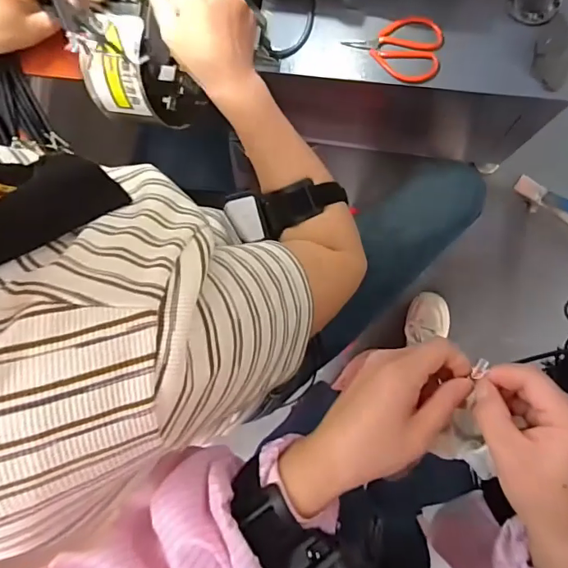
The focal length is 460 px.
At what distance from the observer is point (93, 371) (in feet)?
0.74

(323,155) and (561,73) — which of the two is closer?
(561,73)

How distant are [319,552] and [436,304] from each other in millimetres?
872

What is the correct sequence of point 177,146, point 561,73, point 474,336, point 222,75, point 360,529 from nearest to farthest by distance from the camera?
point 222,75
point 561,73
point 360,529
point 177,146
point 474,336

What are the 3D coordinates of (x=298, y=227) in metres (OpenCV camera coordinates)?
(0.015, -0.053, 0.412)

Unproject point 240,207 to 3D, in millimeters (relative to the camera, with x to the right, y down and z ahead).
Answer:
(-37, -72, 415)

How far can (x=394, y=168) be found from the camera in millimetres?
1044

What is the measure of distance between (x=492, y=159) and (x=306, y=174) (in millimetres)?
703

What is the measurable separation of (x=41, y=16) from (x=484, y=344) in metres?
1.39

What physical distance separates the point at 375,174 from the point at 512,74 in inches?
23.71

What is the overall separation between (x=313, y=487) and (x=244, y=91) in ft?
1.02

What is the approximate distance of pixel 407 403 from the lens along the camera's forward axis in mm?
291

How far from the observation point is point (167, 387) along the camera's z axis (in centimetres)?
24.0

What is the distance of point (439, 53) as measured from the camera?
1.780 ft

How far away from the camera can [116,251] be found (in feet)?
0.86

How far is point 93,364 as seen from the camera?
0.23 m

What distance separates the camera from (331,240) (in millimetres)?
421

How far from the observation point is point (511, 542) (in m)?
0.32

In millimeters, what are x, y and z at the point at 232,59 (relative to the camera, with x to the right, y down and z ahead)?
(-44, -197, 384)

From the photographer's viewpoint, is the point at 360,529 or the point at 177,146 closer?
the point at 360,529

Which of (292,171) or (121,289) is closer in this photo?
(121,289)

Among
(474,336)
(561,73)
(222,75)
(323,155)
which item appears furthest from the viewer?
(474,336)

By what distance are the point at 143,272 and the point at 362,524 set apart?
41.3 centimetres
